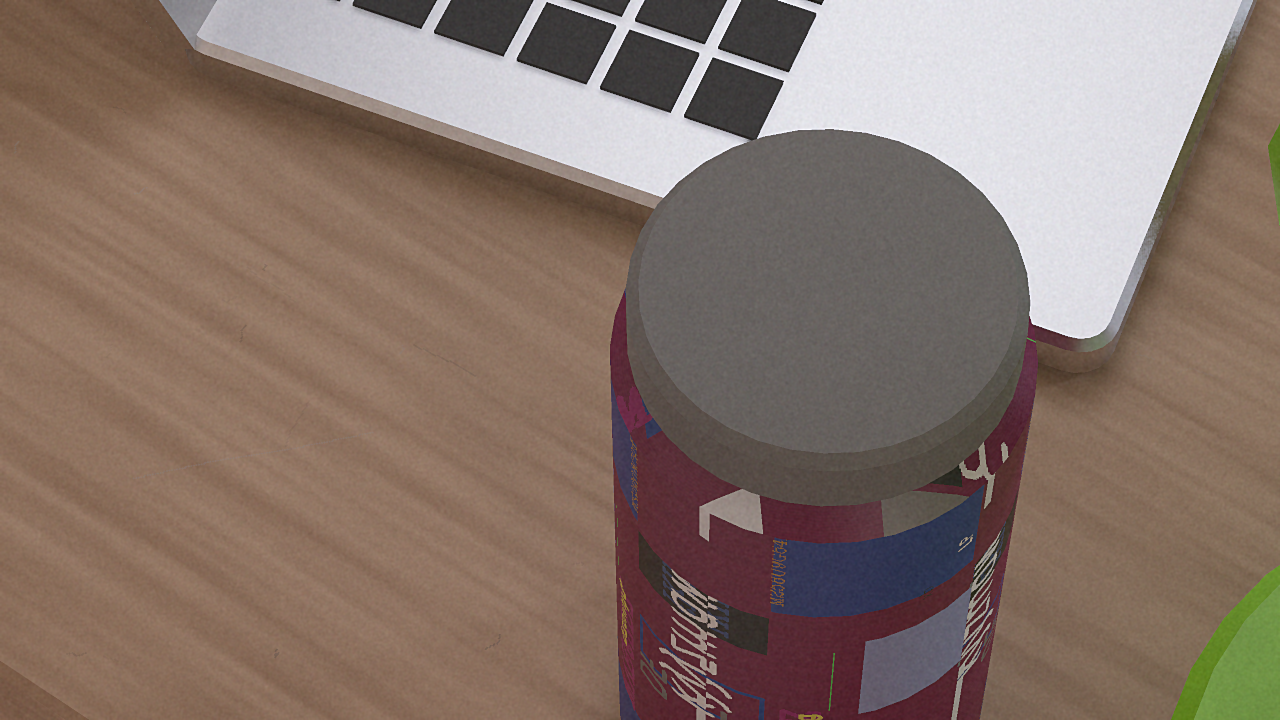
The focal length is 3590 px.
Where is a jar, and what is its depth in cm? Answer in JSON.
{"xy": [817, 436], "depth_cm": 54.8}
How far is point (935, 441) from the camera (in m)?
0.549
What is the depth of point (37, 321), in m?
0.737
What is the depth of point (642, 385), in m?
0.563
